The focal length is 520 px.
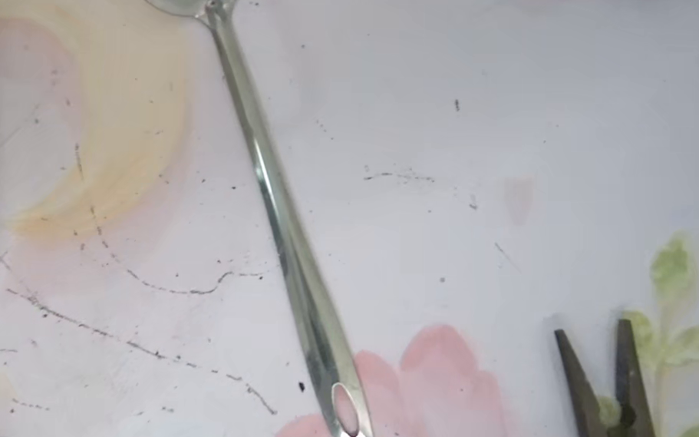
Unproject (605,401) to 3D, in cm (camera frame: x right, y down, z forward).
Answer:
(10.5, 7.5, 26.1)

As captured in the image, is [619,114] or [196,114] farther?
[619,114]

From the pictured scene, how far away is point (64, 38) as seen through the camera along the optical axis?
0.255 meters

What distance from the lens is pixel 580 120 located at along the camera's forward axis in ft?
0.913

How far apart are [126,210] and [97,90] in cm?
6.3

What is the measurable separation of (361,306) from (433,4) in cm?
14.0

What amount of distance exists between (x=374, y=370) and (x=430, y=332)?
0.100ft

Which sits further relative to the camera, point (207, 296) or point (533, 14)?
point (533, 14)

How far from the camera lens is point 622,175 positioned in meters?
0.277

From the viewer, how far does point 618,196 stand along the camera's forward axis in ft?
0.904

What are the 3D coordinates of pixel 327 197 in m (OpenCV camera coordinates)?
(-0.013, -0.009, 0.261)

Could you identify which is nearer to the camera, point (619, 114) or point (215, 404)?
point (215, 404)

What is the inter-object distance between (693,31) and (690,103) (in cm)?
3.0

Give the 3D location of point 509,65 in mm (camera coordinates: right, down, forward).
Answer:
(68, -65, 278)

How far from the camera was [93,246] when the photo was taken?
0.245m

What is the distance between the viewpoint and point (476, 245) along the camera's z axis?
0.266 meters

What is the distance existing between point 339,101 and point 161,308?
5.13 inches

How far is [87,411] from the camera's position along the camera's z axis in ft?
0.769

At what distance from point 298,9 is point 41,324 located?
0.202 meters

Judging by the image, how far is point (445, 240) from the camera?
0.870 ft

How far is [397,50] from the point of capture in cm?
27.4
